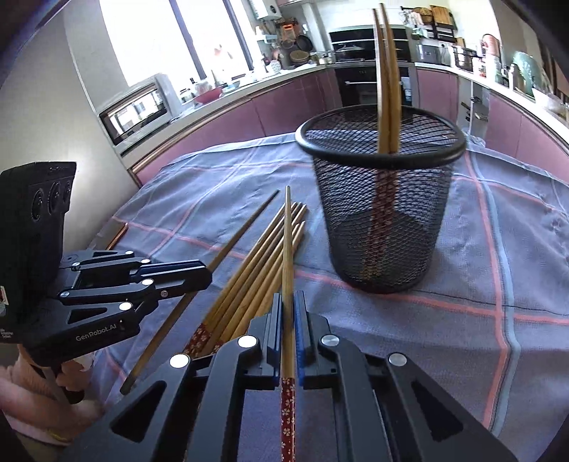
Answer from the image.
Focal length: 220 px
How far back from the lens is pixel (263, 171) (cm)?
28.8
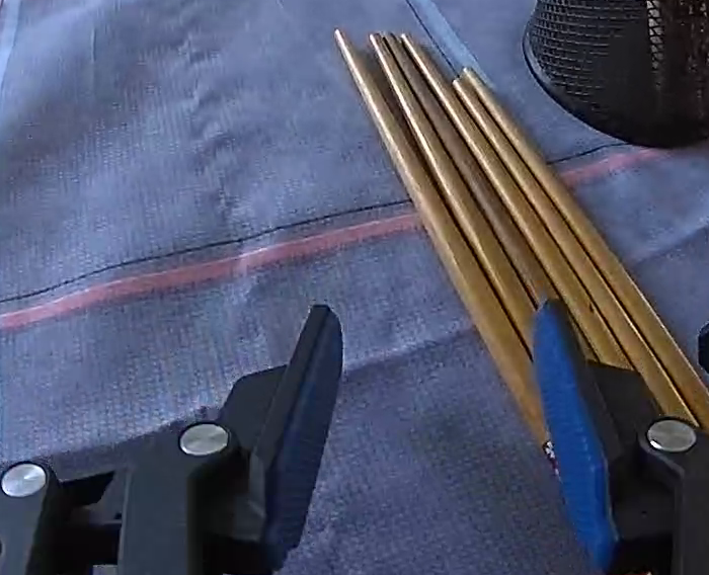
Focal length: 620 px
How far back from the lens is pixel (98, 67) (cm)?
19.1
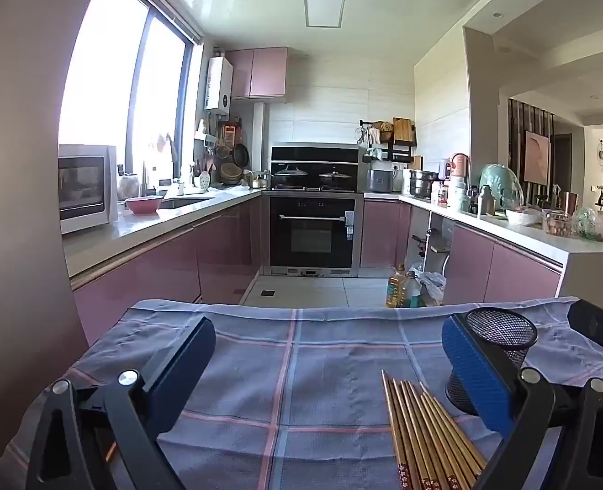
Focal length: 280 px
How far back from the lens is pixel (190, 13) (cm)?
157.3
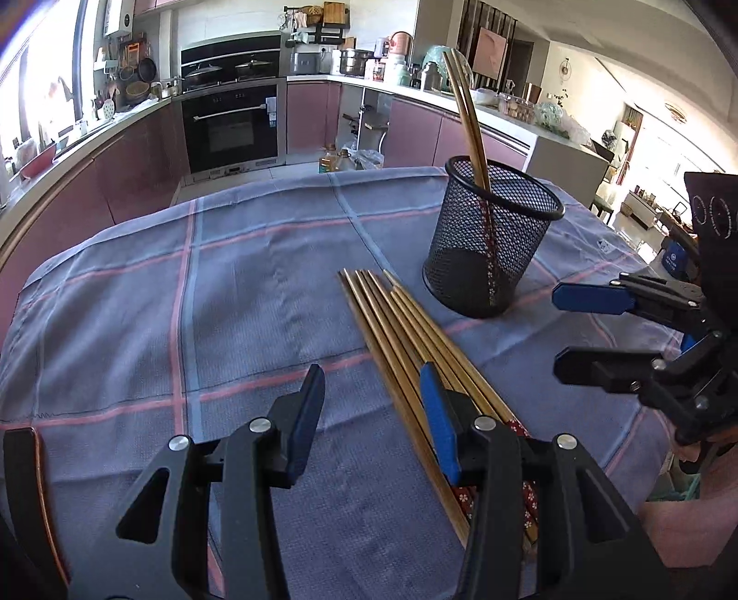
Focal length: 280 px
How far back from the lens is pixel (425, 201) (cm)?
32.9
